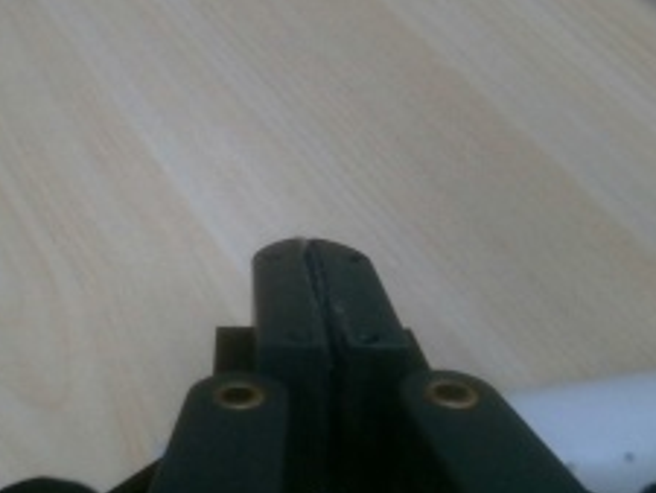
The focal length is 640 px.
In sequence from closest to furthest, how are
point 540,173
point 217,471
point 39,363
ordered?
point 217,471
point 39,363
point 540,173

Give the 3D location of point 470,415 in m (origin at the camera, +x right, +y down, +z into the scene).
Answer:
(0.015, 0.018, 0.069)

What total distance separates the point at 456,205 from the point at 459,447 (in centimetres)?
9.8

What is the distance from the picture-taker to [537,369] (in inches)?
5.50

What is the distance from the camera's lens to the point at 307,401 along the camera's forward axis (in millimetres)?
76

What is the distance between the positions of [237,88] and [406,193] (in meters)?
0.052

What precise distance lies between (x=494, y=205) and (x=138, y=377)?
9.1cm

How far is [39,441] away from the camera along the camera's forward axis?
0.400 ft

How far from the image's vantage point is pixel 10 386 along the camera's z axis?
12.6 centimetres

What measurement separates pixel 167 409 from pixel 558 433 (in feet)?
0.240

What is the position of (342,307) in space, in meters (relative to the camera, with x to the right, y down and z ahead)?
(0.002, 0.008, 0.086)

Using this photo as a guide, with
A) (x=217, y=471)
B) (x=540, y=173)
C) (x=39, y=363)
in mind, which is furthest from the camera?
(x=540, y=173)

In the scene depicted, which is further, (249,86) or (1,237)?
(249,86)

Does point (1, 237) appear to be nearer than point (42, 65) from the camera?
Yes

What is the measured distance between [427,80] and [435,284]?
58mm

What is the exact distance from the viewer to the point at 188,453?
0.195 ft

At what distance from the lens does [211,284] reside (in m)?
0.141

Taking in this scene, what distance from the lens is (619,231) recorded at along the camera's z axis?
6.16 inches

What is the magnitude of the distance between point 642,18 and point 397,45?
2.74 inches

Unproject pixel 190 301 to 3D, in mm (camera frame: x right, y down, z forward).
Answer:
(-31, 12, 138)

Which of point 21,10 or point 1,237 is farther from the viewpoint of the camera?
point 21,10

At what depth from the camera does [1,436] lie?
0.399ft

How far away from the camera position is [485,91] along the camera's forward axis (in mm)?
172
